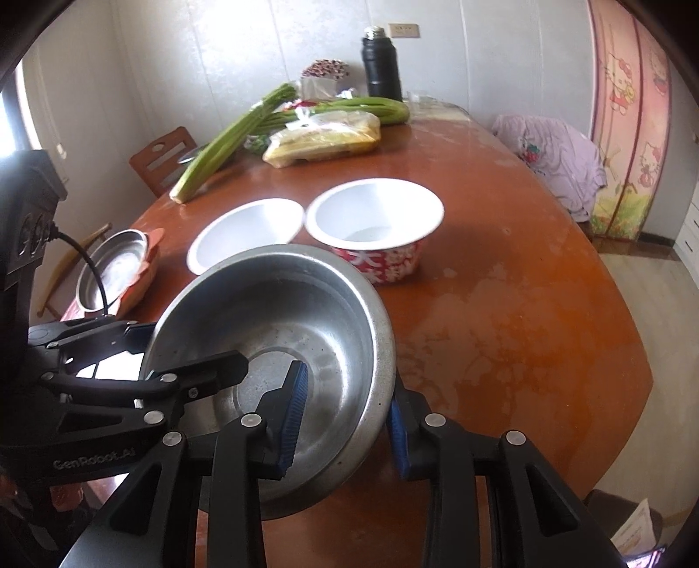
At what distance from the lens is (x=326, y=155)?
0.431 m

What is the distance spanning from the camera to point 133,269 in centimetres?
28.0

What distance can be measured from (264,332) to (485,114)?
1.313 m

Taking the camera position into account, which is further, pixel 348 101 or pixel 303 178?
pixel 348 101

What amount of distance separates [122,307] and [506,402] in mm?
366

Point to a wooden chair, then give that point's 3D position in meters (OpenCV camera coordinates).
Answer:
[163,157], at (-0.903, -0.703, 0.982)

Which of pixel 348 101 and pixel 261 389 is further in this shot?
pixel 348 101

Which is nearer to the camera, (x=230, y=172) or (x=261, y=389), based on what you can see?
(x=261, y=389)

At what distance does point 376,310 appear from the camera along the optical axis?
0.378 feet

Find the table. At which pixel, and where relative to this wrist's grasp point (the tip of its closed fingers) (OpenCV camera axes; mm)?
[502, 284], offset (132, -49, 71)

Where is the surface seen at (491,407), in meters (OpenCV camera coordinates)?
(0.091, 0.067, 0.139)

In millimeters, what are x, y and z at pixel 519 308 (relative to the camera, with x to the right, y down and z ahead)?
(138, 8, 181)

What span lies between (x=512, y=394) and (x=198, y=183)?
599mm

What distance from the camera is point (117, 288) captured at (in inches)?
10.38

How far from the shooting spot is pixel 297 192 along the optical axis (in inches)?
14.50

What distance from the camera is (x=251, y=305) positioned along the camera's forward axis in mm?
165

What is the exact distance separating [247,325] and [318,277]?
6.0 centimetres

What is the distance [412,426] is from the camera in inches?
3.01

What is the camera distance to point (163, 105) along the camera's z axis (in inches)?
35.71
